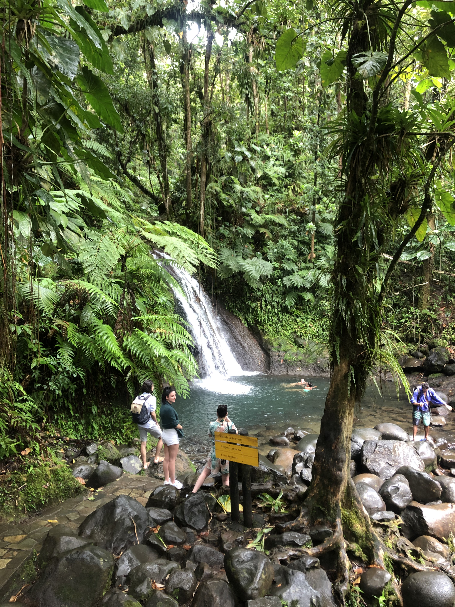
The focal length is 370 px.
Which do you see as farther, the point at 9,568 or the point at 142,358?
the point at 142,358

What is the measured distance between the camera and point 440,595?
9.53ft

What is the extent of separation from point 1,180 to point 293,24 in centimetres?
1038

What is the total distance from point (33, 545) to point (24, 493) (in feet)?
2.74

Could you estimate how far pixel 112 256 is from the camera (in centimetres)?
584

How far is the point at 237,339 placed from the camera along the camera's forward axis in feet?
42.7

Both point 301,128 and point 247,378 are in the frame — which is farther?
point 301,128

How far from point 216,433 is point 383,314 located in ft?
6.24

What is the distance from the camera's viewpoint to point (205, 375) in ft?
35.9

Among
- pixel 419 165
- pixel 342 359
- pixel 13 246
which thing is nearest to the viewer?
pixel 13 246

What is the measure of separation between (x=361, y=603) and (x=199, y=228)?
10.3 m

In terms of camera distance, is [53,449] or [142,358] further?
[142,358]

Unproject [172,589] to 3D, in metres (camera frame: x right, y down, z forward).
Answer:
(-0.40, 2.09, 2.71)

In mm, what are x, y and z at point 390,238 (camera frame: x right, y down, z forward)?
(1296, -520, 2967)

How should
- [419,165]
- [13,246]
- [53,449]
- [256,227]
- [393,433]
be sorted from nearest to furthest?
[13,246] < [419,165] < [53,449] < [393,433] < [256,227]

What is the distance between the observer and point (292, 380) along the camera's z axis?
465 inches

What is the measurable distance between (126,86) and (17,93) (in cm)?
976

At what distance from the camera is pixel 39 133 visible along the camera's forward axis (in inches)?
171

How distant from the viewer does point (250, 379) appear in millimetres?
11484

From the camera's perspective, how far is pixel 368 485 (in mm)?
4547

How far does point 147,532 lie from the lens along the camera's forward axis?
10.9 ft

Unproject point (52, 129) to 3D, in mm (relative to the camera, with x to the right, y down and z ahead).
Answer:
(-736, -730, 1568)

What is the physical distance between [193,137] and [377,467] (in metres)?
11.9
